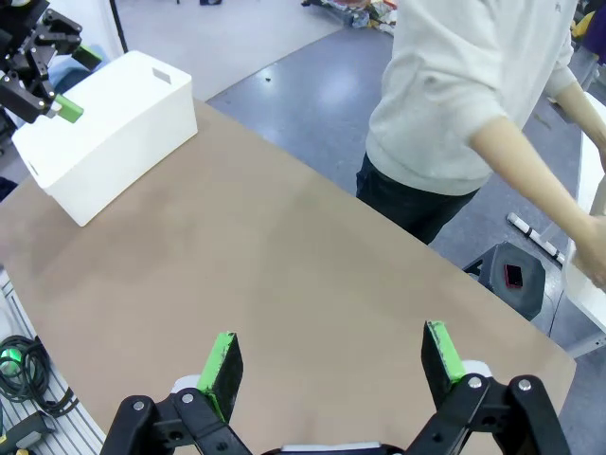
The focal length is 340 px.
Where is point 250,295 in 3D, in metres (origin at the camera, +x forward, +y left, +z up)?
(0.532, 0.081, -0.093)

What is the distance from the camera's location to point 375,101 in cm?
226.3

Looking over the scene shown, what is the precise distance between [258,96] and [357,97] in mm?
705

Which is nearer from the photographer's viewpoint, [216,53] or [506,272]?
[506,272]

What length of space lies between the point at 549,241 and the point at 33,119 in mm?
2150

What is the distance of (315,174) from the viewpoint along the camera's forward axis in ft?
2.15

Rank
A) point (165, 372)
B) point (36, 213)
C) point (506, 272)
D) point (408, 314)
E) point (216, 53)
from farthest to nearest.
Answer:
point (216, 53) > point (506, 272) > point (36, 213) > point (408, 314) > point (165, 372)

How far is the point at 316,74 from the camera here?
2419mm

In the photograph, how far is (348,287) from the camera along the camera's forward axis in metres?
0.54

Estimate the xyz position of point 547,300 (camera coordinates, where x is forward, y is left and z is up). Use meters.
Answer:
(1.438, -1.280, -0.330)

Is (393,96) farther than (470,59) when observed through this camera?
Yes

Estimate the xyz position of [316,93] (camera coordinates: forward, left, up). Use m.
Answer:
(2.292, -0.108, 1.014)

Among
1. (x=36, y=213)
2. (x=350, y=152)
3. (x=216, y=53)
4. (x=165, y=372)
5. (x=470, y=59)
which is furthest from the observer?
(x=216, y=53)

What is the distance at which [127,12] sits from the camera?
3237 millimetres

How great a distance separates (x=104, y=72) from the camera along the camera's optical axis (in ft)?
2.07

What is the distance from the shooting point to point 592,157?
2.447 feet

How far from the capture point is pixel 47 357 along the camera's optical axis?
0.56m

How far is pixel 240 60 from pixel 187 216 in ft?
7.71

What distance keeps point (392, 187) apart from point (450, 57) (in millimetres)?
364

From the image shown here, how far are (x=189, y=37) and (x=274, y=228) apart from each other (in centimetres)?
298.9

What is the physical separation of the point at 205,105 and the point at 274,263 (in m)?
0.45

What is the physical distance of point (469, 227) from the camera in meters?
1.64

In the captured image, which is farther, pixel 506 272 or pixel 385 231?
pixel 506 272
